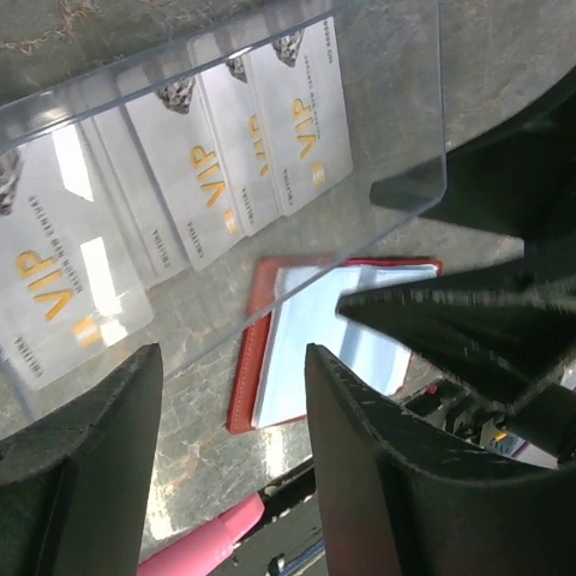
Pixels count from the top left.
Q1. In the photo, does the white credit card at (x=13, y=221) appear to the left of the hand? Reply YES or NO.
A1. YES

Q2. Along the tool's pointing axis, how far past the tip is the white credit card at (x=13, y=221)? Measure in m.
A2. 0.061

